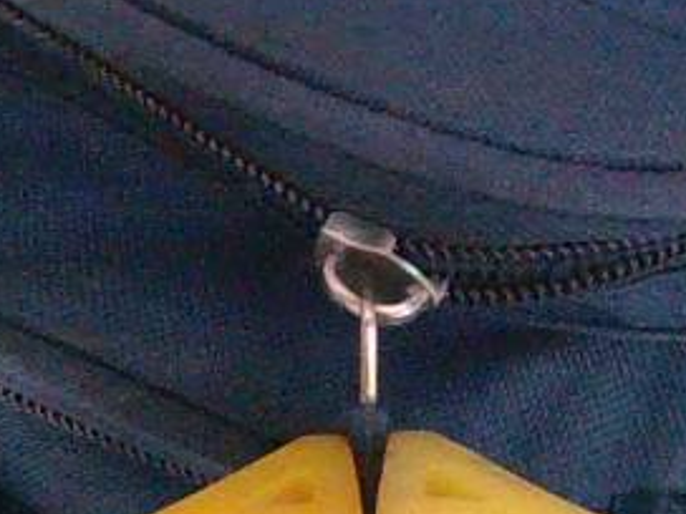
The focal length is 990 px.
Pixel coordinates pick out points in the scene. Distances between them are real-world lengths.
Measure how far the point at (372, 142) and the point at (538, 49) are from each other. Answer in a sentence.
It comes to 0.8 inches.
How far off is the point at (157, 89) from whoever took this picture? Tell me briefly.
Roughly 3.9 inches from the viewpoint.
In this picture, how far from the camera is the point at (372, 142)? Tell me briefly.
Roughly 3.7 inches.
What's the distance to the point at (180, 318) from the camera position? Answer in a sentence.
Its depth is about 4.3 inches.
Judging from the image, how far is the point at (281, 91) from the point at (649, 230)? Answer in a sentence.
My estimate is 1.6 inches.
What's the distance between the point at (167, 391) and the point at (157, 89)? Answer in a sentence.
It comes to 1.3 inches.
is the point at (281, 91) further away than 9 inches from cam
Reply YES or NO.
NO
